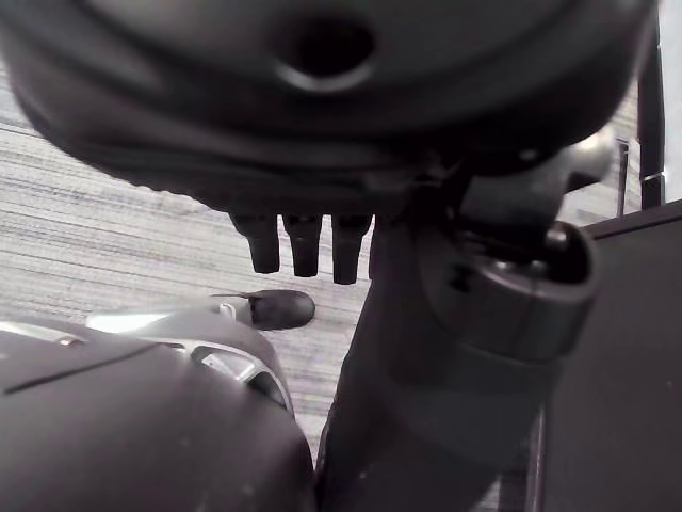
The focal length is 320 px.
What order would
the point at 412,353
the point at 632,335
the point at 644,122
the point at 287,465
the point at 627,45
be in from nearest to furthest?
the point at 627,45, the point at 412,353, the point at 287,465, the point at 632,335, the point at 644,122

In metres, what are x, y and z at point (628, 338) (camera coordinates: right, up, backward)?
(0.261, -0.065, -0.291)

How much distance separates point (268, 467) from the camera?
116 millimetres

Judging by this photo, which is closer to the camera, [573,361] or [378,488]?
[378,488]

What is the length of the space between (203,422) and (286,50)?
0.384 feet

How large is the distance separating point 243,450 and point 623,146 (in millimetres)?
1083

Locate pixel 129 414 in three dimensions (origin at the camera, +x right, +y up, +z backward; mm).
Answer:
(-66, -45, -98)

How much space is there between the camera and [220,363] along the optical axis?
13.5 centimetres

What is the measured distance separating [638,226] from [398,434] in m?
0.363

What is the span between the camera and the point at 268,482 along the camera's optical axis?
111 mm

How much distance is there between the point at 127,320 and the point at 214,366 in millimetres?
96

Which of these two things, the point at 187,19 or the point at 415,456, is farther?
the point at 415,456

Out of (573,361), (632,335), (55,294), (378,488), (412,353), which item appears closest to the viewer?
(412,353)

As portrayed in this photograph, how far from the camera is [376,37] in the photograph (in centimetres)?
3.9

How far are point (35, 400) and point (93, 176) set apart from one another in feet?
2.036

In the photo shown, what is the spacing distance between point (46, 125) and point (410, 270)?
70 mm

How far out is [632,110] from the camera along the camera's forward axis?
0.821 metres

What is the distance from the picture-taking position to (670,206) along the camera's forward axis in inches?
11.11

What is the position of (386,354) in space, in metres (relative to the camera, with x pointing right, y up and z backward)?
(0.010, -0.019, -0.070)

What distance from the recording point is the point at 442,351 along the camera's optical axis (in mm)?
61

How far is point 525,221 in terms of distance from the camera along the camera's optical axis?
5.5 centimetres

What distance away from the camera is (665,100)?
0.756 m
